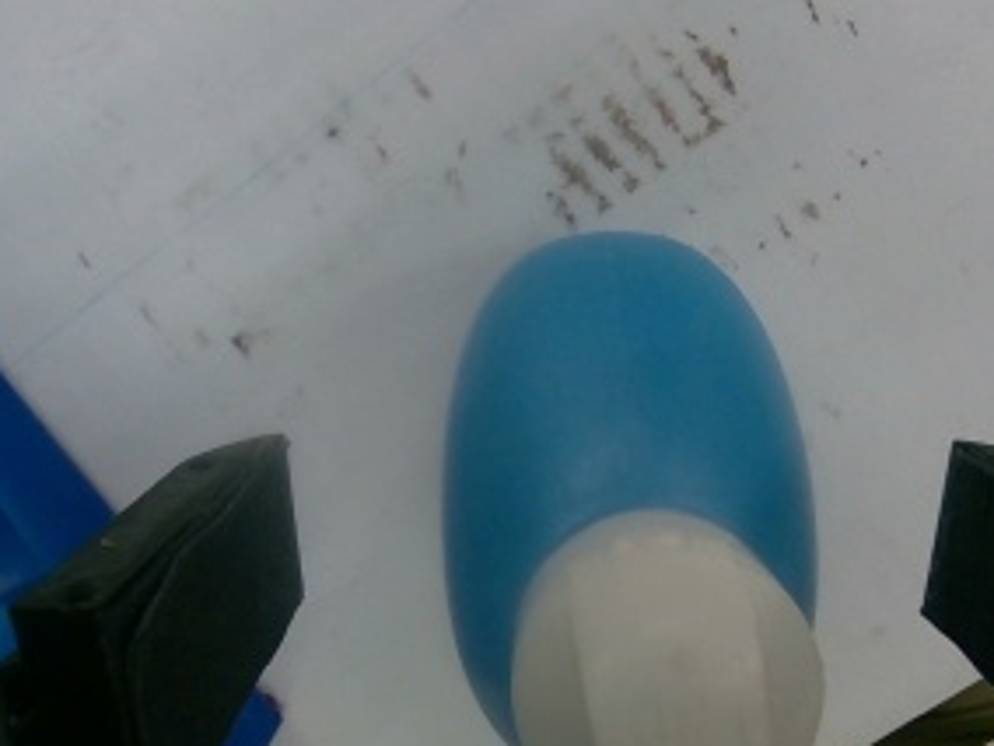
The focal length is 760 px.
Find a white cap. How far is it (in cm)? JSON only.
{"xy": [666, 691], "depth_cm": 7.1}
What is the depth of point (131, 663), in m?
0.064
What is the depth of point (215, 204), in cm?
24.9
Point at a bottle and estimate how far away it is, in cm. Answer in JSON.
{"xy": [631, 509], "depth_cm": 8.9}
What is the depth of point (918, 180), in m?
0.250
